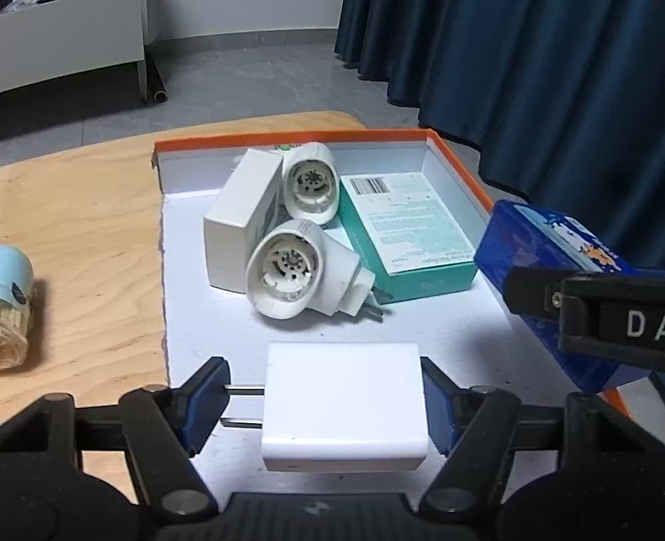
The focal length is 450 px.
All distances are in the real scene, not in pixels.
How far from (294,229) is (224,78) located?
1.304 metres

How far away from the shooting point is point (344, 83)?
1422 millimetres

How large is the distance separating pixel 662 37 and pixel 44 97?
165.0 cm

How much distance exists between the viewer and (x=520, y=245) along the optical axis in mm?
170

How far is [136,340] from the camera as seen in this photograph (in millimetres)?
248

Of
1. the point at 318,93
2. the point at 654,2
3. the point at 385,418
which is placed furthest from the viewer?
the point at 318,93

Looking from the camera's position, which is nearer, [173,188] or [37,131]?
[173,188]

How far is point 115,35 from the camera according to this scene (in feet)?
2.943

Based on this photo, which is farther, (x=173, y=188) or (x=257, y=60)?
(x=257, y=60)

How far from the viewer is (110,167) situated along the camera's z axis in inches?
13.92

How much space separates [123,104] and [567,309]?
4.442 ft

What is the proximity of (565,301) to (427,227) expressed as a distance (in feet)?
0.654

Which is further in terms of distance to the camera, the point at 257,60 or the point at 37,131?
the point at 257,60

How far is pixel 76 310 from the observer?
0.254 m

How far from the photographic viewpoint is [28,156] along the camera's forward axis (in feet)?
3.129

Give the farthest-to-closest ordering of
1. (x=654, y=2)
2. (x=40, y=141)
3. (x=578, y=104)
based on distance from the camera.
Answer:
(x=40, y=141)
(x=578, y=104)
(x=654, y=2)

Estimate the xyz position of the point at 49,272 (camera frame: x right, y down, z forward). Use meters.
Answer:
(-0.197, 0.002, 0.270)

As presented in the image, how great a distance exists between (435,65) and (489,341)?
109.1cm

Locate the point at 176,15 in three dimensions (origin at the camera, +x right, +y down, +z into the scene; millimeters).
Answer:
(-544, -894, 1334)

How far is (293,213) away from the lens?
1.043 ft

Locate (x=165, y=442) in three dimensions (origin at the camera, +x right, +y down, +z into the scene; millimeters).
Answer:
(-31, 33, 77)

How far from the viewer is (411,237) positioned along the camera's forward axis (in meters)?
0.288

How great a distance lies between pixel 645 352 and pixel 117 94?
145.0 centimetres
